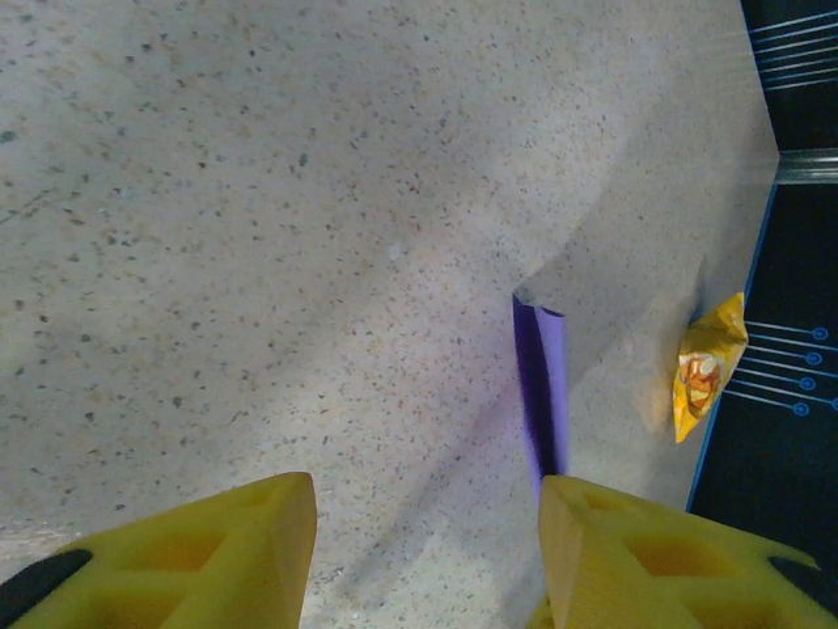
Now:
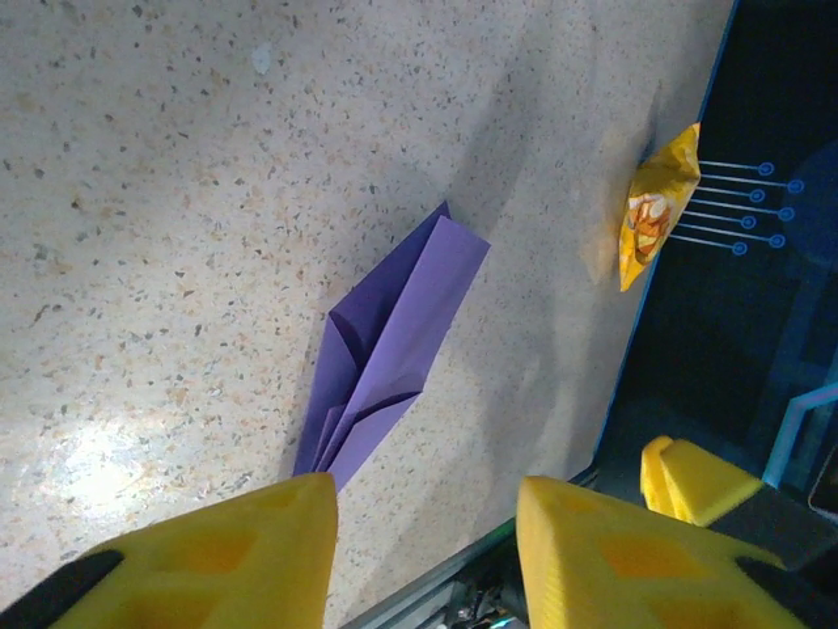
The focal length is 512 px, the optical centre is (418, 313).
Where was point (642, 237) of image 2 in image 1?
[694, 392]
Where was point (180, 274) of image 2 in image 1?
[321, 396]
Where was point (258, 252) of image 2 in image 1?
[374, 384]
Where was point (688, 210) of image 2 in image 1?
[742, 368]
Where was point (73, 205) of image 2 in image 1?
[269, 344]
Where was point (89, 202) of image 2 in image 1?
[278, 344]
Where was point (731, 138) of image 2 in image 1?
[782, 303]
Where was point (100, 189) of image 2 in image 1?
[286, 335]
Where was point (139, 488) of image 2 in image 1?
hidden
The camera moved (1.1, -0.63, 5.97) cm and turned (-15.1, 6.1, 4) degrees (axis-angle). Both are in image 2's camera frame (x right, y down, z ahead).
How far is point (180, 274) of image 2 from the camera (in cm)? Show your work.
Same point in image 1: (321, 396)
Lens distortion: small
Without the rotation = (321, 396) rotated by (15.1, -6.1, -4) degrees = (266, 269)
Parallax in x = 266 - 180 = 86 px
Pixels from centre = 266 - 418 = -152 px
Depth = (focal length * move right - pixels from centre * move ahead) / parallax = (512 * 1.1 - (-152) * 5.97) / 86 = (563.2 - (-907.44)) / 86 = 1470.64 / 86 = 17.1 cm
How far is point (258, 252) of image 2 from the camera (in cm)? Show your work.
Same point in image 1: (374, 384)
Lens distortion: small
Without the rotation = (374, 384) rotated by (15.1, -6.1, -4) degrees = (319, 253)
Parallax in x = 319 - 258 = 61 px
Pixels from centre = 319 - 418 = -99 px
Depth = (focal length * move right - pixels from centre * move ahead) / parallax = (512 * 1.1 - (-99) * 5.97) / 61 = (563.2 - (-591.03)) / 61 = 1154.23 / 61 = 18.9 cm
